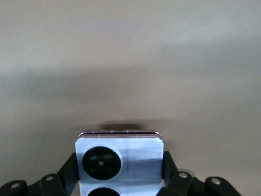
(1) What's the distance from my viewpoint to the point at <229, 180> (millimetres)? Answer in a sentence.
Solution: Its depth is about 183 mm.
(2) Could you estimate how far the pale lavender phone at <120, 161> is from the camera (millimetres)? Tell me briefly.
Solution: 124 mm or so.
(3) Which of the point at <79, 27> and the point at <171, 118> is at the front, depth-wise? Answer in a sentence.
Solution: That would be the point at <79, 27>.
(4) In this picture, how far from the camera is the point at <148, 128> (millimetres)? Tell me briefly.
Solution: 166 mm or so.
(5) Where along the depth axis is the point at <156, 77>, counting from the camera (millimetres)? Tell me briefly.
Solution: 154 mm from the camera.
(6) Using depth, how far is the point at <79, 27> from the pale lavender phone at <120, 161> (millimetres)? Tell me briefly.
Solution: Best guess: 122 mm.
(7) Guess how far the point at <96, 61> is from the lens. (in millimetres) Answer in a sentence.
Solution: The point at <96, 61> sits about 149 mm away.
